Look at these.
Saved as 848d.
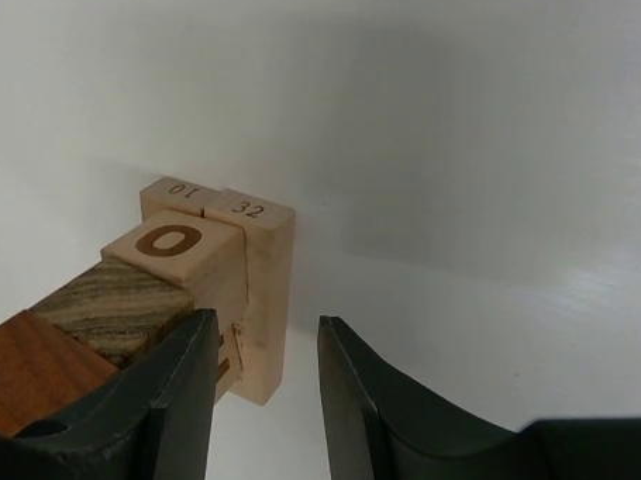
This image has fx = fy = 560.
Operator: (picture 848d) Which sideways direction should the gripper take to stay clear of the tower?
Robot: right
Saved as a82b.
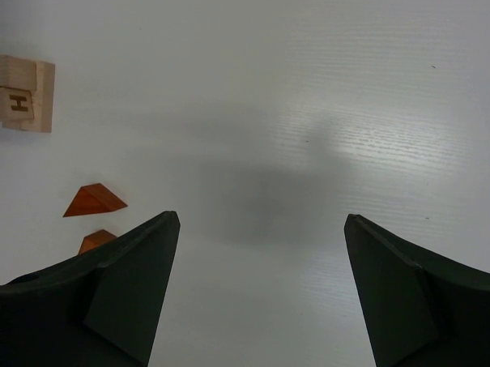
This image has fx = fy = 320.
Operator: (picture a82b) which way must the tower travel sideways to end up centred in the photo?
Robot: right
